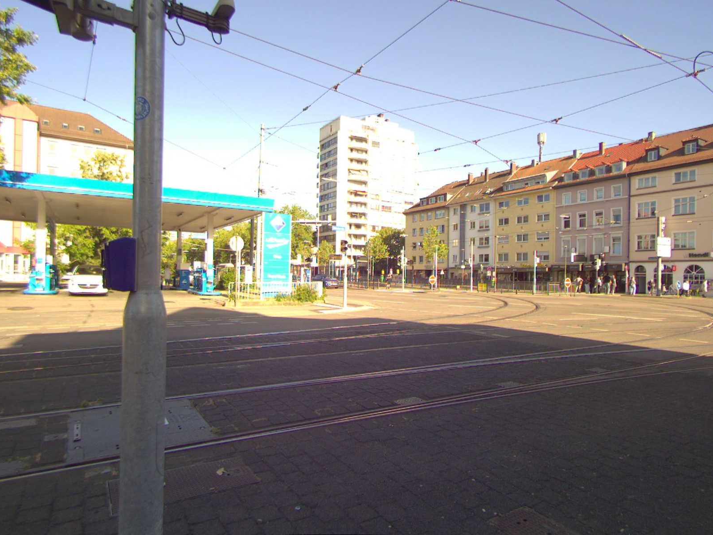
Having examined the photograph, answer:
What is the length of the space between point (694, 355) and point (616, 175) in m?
58.2

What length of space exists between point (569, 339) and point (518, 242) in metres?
64.0

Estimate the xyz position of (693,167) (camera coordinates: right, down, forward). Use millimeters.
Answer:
(37488, -10642, 50848)

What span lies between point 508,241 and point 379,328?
65.2m

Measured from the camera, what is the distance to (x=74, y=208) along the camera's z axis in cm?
2556

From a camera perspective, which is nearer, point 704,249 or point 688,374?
point 688,374

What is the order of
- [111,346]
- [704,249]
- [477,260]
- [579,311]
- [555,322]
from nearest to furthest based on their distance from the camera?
[111,346]
[555,322]
[579,311]
[704,249]
[477,260]

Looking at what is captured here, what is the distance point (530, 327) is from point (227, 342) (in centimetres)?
759

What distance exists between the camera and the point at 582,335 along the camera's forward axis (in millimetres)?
10093

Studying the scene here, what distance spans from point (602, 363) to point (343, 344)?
4221 millimetres

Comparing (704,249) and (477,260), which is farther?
(477,260)

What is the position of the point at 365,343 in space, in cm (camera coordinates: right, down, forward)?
(15, 138, 824)

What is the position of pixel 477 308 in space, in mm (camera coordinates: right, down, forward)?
(4730, 1552, 17382)

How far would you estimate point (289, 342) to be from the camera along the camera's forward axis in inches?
321

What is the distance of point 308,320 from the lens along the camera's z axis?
12.2 meters

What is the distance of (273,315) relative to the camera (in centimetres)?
1423

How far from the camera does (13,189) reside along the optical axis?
19471 millimetres

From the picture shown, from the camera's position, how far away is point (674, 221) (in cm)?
5226

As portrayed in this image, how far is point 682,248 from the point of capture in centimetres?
5160

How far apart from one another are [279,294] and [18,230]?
1744 inches

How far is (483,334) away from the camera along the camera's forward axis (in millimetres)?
9941

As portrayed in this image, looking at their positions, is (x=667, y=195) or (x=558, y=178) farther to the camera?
(x=558, y=178)

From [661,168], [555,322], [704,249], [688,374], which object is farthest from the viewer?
[661,168]
